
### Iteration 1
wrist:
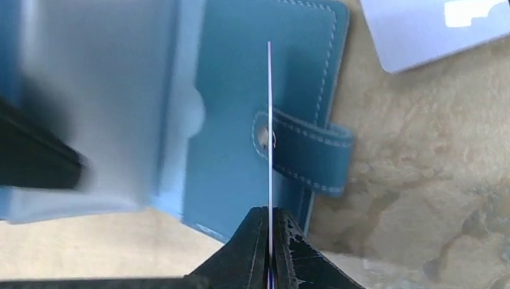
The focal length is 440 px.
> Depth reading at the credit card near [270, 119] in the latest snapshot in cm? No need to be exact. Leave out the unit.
15

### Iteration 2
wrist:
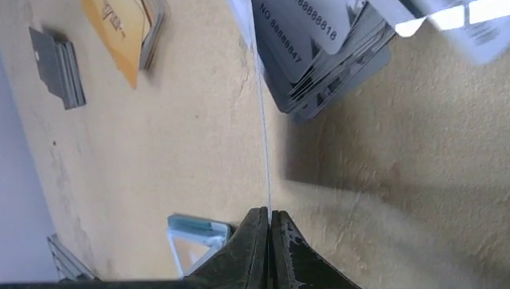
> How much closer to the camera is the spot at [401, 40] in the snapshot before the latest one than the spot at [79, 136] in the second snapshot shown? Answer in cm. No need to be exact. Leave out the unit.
33
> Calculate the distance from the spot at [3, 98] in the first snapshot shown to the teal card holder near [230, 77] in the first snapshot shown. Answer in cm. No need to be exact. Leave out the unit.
7

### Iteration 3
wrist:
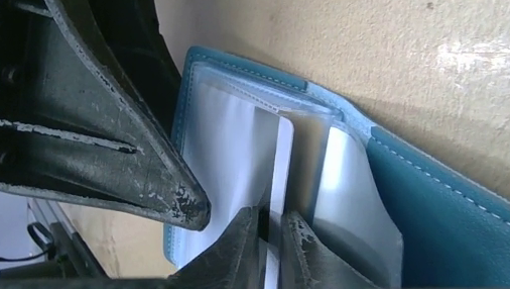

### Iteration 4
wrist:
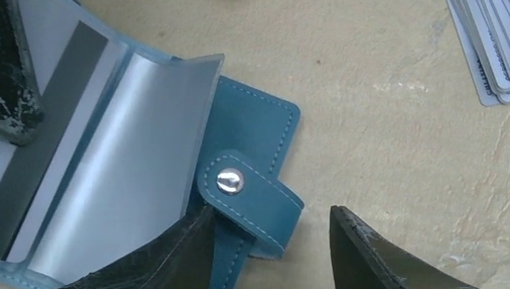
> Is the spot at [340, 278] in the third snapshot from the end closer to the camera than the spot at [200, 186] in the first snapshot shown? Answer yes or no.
Yes.
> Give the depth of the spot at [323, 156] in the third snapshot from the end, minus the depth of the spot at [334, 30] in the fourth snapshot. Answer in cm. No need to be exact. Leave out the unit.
-3
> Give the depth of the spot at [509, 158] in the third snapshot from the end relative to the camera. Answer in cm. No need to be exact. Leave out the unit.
11
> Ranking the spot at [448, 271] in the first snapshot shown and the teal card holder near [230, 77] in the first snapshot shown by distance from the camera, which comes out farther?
teal card holder near [230, 77] in the first snapshot shown
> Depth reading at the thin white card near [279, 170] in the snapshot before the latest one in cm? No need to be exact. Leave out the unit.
13
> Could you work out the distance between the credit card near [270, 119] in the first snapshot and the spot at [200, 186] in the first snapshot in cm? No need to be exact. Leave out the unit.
5
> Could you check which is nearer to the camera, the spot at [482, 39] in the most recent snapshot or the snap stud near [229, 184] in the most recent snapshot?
snap stud near [229, 184] in the most recent snapshot
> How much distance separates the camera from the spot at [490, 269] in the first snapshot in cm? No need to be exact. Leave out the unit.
14
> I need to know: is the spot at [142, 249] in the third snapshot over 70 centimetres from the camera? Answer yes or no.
No.
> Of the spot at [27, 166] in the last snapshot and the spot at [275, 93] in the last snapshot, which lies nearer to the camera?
spot at [27, 166] in the last snapshot
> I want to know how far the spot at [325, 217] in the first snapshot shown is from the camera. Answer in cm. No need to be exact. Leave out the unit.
16
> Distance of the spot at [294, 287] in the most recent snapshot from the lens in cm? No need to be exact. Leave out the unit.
17
